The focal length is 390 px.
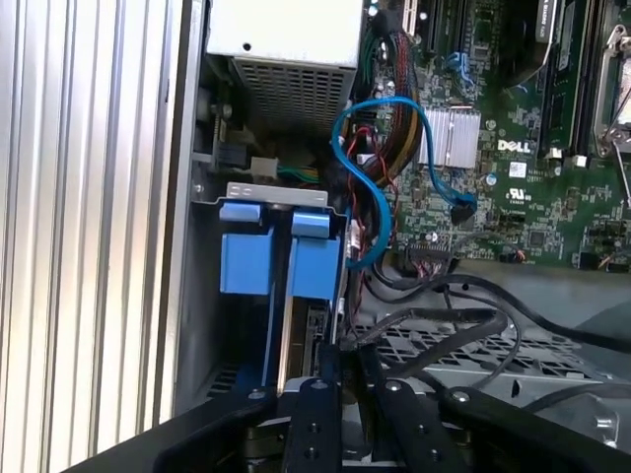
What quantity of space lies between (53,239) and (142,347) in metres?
0.114

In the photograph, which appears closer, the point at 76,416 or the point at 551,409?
the point at 551,409

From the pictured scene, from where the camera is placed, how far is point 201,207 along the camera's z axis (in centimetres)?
17.2

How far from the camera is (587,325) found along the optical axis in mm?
273

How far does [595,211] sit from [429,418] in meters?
0.306

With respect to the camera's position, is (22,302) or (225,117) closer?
(225,117)

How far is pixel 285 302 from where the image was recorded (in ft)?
0.593

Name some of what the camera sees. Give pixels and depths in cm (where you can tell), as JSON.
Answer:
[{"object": "black sleeved disk wire", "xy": [446, 315]}, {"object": "perforated metal cage", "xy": [294, 95], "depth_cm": 19.9}, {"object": "blue disk wire", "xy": [382, 208]}]

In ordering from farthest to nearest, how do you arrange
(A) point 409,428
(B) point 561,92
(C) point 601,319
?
(B) point 561,92
(C) point 601,319
(A) point 409,428

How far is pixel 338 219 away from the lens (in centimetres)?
17.3

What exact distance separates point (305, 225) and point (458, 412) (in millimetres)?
95

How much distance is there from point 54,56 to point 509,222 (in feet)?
1.279

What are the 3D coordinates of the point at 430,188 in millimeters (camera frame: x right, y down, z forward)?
(91, -42, 306)

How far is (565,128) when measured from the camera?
0.281 meters

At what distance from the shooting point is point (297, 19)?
0.157 meters

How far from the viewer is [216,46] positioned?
0.514 feet

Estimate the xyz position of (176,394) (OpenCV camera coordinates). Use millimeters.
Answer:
(-59, 66, 167)

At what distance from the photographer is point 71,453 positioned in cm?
32.3
